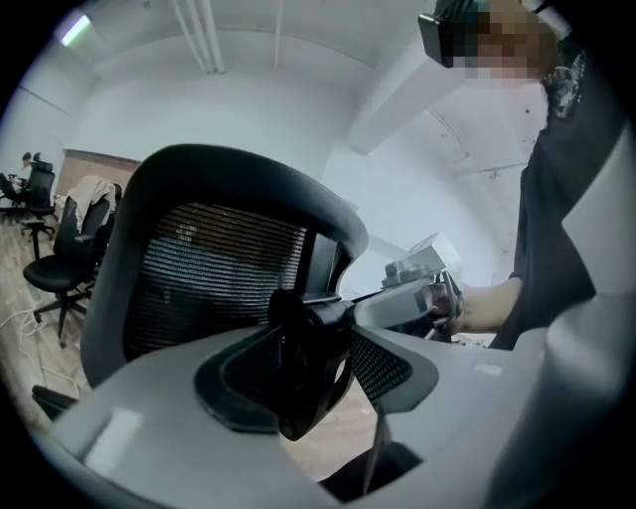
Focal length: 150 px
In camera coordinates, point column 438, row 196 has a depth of 1.782 m.
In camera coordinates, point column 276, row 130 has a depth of 1.223 m.
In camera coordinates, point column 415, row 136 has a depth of 1.565 m.
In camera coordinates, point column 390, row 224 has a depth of 1.633 m.
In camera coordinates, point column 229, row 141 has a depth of 1.135 m.
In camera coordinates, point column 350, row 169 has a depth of 1.239 m.
